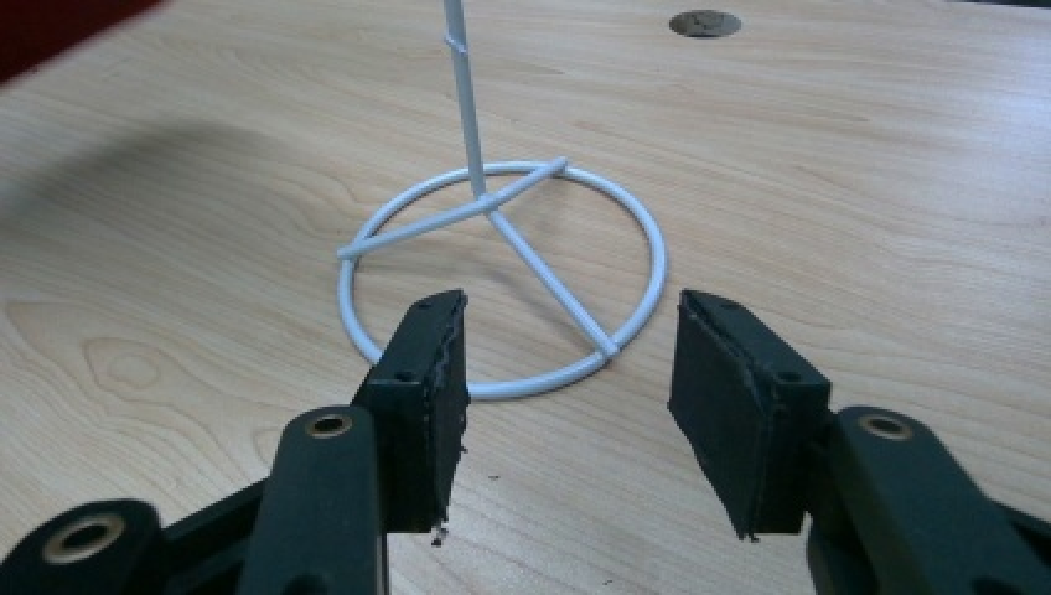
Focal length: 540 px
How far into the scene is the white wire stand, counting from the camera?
About 264 millimeters
